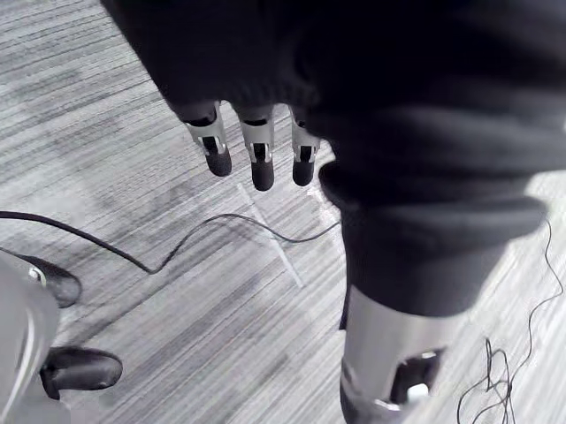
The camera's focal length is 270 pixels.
Input: For this image, determine the depth of the spot at pixel (187,240).
Output: 58.4 cm.
Input: Measure how far the spot at pixel (217,324) and the spot at pixel (400,323) are from each other.
Output: 61.3 cm.
Input: What depth would a depth sensor at the camera report for the spot at pixel (53,208)?
Output: 49.4 cm.
